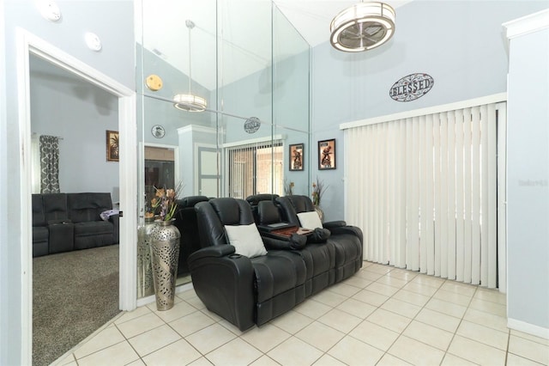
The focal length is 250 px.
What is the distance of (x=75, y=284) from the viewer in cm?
317

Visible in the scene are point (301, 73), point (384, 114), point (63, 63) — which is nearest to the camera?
point (63, 63)

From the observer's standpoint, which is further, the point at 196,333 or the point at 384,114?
the point at 384,114

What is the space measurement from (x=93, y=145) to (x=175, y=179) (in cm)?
404

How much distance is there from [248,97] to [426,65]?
111 inches

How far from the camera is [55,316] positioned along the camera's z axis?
2.41m

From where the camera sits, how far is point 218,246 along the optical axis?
2.43m

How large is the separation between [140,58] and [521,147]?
3.93 m

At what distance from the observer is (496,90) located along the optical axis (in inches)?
121

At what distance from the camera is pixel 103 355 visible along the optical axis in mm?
1910

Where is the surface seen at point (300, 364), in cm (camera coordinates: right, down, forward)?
(19, 134, 181)

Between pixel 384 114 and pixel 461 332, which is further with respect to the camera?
pixel 384 114

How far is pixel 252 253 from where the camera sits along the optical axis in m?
2.68

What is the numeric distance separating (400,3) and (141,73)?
3.95 meters

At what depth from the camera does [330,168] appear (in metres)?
4.75

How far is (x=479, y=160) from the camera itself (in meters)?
3.16

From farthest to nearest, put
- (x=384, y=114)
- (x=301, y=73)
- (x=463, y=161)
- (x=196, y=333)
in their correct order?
(x=301, y=73) > (x=384, y=114) > (x=463, y=161) > (x=196, y=333)

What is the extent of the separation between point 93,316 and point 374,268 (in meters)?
3.70

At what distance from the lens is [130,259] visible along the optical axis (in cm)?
258

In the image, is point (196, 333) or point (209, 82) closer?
point (196, 333)

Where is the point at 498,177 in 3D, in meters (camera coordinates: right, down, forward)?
(2.77, -0.07, 3.03)

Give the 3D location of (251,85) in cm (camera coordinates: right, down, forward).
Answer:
(-41, -174, 438)

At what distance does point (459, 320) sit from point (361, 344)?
1.14 m
